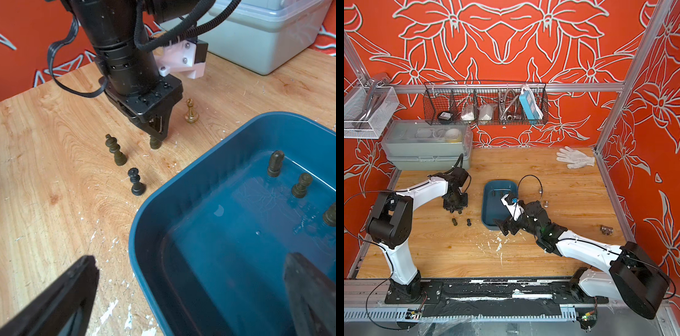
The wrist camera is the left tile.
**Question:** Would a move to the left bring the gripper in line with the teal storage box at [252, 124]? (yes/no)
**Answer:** No

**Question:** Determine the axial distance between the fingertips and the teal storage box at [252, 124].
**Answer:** The teal storage box at [252, 124] is 0.190 m ahead.

